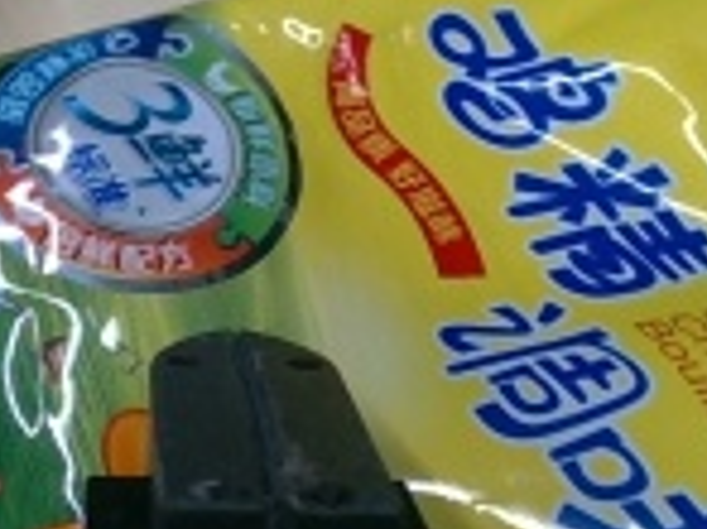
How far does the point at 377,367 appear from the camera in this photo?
0.344 feet

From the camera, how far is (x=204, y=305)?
10.2 cm

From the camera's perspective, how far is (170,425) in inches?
3.19

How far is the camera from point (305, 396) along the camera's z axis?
86mm

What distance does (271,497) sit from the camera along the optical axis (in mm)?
74

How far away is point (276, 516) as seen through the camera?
0.238 feet

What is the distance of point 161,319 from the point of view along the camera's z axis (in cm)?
10.2

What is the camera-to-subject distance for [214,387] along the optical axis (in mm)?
88

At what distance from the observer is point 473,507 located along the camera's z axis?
3.84 inches

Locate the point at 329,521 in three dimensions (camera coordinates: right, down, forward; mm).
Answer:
(-2, 18, 72)
